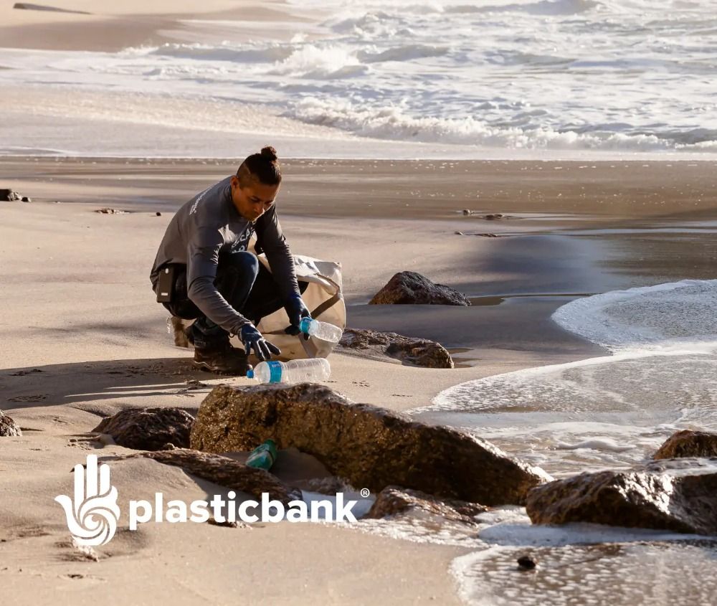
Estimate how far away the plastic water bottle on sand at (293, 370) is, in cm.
1037.5
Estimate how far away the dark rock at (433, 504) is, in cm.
683.6
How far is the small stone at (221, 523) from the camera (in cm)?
623.0
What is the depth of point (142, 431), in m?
8.320
